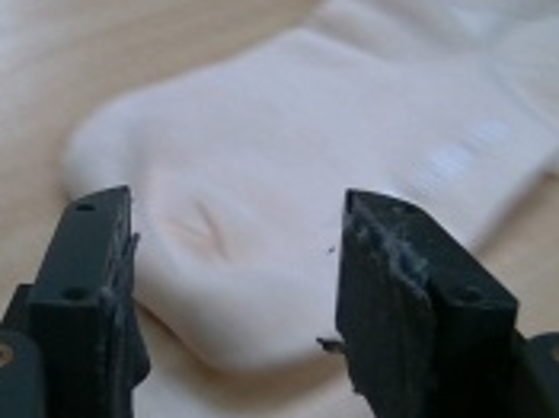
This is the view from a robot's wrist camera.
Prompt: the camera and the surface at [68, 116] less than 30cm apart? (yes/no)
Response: Yes

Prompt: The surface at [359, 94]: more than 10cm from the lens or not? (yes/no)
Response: Yes

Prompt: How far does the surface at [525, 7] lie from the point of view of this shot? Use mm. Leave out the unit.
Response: 249

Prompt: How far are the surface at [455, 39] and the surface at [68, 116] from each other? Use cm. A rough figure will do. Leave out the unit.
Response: 12

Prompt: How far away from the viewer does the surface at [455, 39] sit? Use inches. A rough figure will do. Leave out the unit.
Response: 9

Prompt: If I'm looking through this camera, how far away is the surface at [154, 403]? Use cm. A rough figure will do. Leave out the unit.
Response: 13

